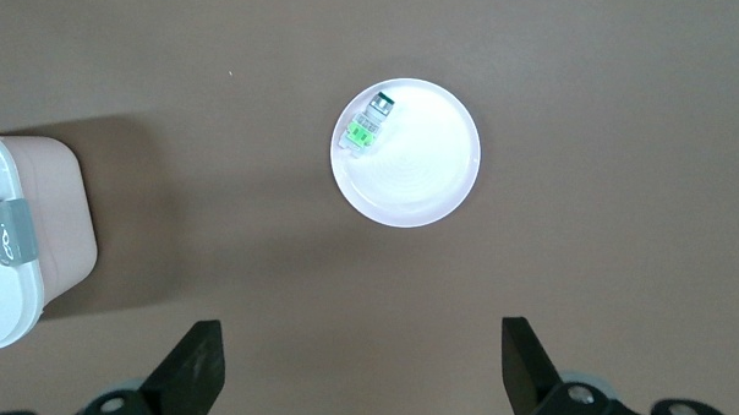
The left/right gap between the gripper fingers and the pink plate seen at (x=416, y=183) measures 1.7 in right.
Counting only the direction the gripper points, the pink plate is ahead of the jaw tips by 17.2 in.
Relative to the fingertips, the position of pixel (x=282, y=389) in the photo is lower.
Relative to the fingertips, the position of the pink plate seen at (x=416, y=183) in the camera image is higher.
